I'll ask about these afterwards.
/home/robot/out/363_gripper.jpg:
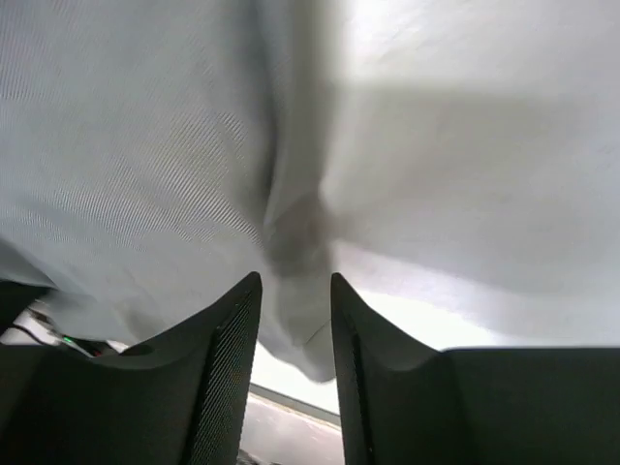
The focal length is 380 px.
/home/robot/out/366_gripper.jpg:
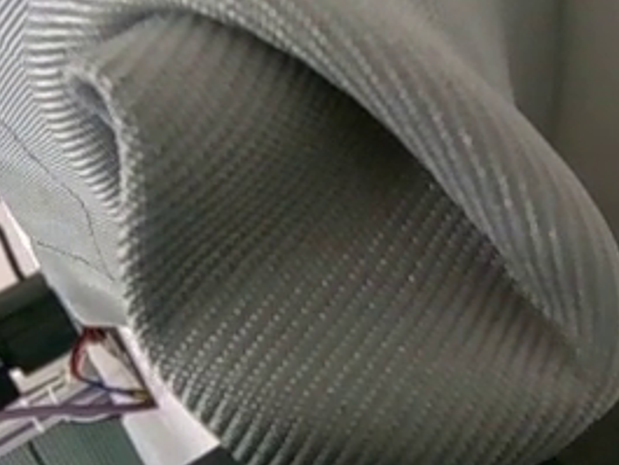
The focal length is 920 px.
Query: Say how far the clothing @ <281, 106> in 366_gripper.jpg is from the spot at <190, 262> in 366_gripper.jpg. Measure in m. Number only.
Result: 0.015
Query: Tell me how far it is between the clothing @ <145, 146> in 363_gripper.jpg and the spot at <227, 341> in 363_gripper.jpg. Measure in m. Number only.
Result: 0.095
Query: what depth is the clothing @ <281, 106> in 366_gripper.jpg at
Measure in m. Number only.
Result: 0.079
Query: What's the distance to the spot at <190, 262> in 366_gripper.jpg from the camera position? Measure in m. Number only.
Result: 0.079
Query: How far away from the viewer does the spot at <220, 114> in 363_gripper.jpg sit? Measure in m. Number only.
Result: 0.124
